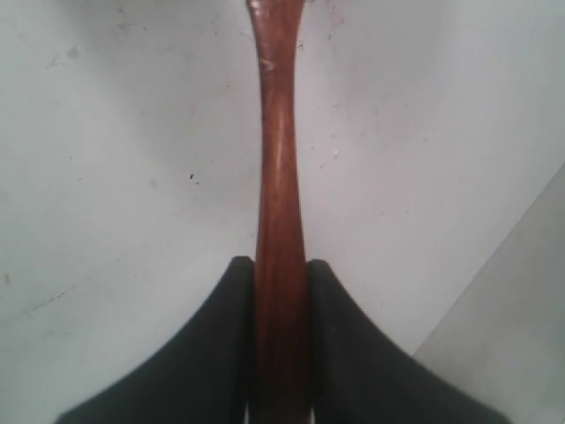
Behind the spot at (271, 283), at a greater camera distance, sits the spot at (435, 288), by 36.8 centimetres.
Along the camera's viewing axis, the spoon at (278, 158) is 10.6 centimetres out.
Of the spot at (522, 18) and the spot at (226, 391), the shallower in depth is the spot at (226, 391).
Given the spot at (391, 71) and the spot at (335, 348), the farther one from the lens is the spot at (391, 71).
